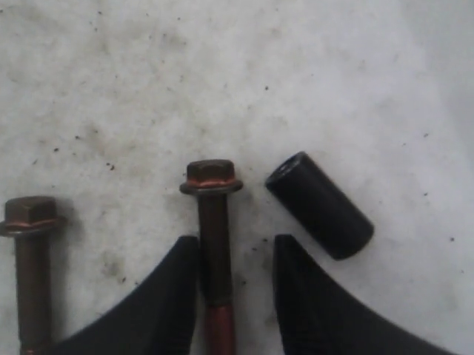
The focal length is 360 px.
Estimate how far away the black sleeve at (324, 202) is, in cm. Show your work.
Physical span ≈ 1.6 cm
Edges: (302, 225), (339, 189)
Apparent span = √((339 − 302)² + (225 − 189)²) = 52 px
Distance = focal length × physical span ÷ apparent span = 360 × 1.6 ÷ 52 = 11.1 cm
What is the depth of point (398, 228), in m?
0.128
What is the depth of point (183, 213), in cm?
12.5
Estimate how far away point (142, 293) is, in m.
0.081
